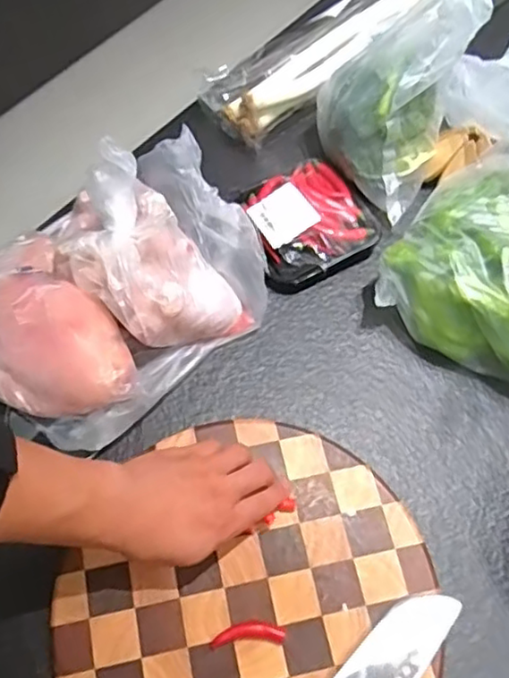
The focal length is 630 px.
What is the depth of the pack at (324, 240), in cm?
70.3
